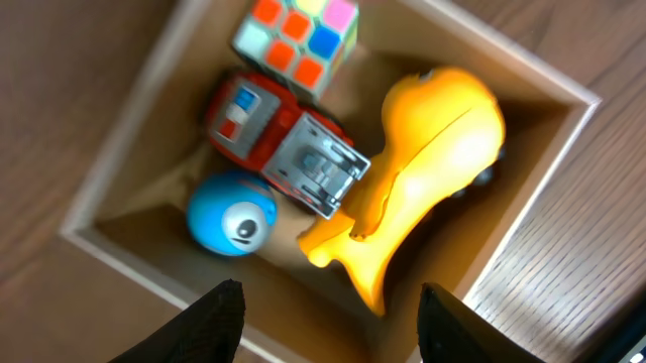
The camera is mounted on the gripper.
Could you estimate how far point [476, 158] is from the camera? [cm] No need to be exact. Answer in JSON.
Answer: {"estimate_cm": 16}
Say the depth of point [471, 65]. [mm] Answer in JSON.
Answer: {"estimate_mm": 168}
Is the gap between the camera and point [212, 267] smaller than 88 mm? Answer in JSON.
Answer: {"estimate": false}
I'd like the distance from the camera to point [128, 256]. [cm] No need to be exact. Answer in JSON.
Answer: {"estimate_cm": 17}
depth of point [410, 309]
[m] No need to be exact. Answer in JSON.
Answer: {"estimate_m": 0.20}
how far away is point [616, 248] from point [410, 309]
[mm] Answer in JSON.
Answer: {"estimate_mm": 186}
